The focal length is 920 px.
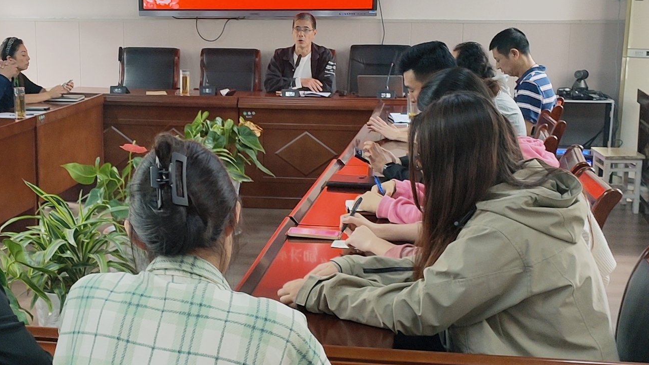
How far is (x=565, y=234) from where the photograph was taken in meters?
1.80

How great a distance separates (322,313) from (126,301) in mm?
798

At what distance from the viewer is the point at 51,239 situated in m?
1.84

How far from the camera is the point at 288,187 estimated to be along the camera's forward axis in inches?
228

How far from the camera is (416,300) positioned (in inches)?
69.5

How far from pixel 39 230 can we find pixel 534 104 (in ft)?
11.2

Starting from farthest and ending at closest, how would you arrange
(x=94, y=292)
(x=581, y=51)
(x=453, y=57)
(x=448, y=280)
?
(x=581, y=51)
(x=453, y=57)
(x=448, y=280)
(x=94, y=292)

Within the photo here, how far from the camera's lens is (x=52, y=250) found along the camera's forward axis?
1.75 meters

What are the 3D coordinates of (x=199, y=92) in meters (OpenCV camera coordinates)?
(-0.85, -0.61, 6.24)

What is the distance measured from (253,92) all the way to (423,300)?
495 cm

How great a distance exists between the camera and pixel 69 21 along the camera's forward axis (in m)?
7.28

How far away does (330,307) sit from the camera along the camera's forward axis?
6.11 feet

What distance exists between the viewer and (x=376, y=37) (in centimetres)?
708

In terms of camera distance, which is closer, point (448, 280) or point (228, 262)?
point (228, 262)

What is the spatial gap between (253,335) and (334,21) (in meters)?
6.18

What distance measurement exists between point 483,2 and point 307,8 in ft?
4.30

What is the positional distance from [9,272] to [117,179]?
65cm

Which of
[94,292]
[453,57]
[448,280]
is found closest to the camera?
[94,292]

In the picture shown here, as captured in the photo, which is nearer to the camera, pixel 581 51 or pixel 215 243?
pixel 215 243

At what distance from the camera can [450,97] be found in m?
1.92

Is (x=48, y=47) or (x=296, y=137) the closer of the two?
(x=296, y=137)

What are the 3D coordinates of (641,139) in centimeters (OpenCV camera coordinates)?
(204, -28, 620)

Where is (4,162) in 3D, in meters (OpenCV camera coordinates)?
(-1.66, -0.10, 4.63)
